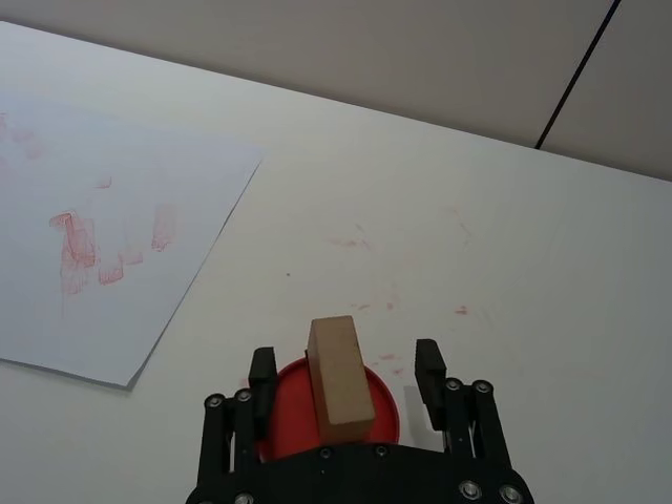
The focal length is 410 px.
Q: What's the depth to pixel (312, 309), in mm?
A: 248 mm.
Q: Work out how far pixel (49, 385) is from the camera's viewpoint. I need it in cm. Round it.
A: 20 cm.
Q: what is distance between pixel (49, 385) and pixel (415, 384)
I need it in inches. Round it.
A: 7 in.
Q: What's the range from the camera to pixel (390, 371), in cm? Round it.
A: 23 cm.
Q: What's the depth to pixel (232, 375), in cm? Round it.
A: 22 cm.
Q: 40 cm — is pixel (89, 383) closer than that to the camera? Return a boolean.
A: True
